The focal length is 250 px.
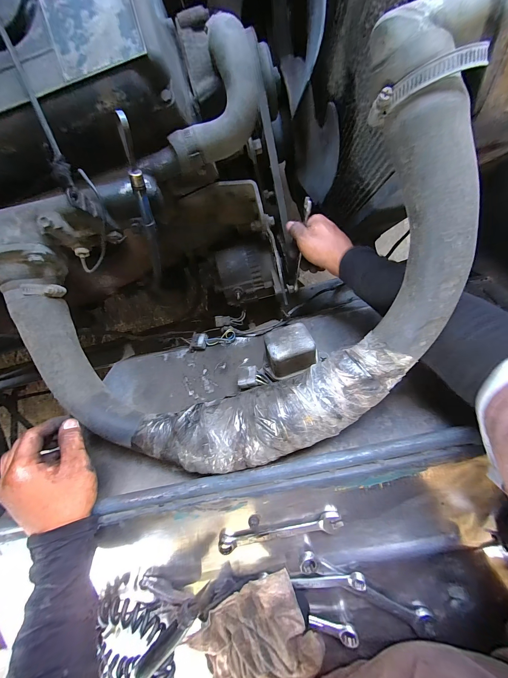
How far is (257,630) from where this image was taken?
0.290 m

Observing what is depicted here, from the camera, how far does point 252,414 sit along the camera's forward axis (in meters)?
0.285

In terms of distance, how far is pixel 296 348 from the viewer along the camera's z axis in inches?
13.14

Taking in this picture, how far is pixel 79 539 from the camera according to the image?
266mm

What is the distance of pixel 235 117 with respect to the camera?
27.0cm

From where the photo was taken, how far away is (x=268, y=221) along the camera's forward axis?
1.422 feet

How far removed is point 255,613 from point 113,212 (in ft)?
1.667

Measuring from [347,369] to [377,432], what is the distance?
0.118 meters

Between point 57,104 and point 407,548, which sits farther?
point 407,548

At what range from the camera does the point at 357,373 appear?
0.854 feet

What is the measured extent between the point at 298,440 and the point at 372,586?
7.86 inches

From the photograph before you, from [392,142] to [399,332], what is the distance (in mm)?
158

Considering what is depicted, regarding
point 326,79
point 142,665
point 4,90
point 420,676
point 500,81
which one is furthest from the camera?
point 326,79

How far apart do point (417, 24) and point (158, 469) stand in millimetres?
490

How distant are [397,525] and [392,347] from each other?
0.716 feet

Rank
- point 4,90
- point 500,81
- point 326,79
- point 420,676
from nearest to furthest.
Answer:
point 500,81
point 420,676
point 4,90
point 326,79

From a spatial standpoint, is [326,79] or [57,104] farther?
[326,79]

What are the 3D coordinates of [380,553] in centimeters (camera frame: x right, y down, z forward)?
(14.9, 25.3, 29.6)

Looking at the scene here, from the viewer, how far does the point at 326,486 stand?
28.5 cm

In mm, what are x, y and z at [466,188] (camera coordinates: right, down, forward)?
(154, -109, 182)

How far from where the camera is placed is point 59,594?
241mm

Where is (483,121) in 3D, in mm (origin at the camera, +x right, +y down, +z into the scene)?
(185, -175, 202)

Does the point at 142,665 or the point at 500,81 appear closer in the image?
the point at 500,81
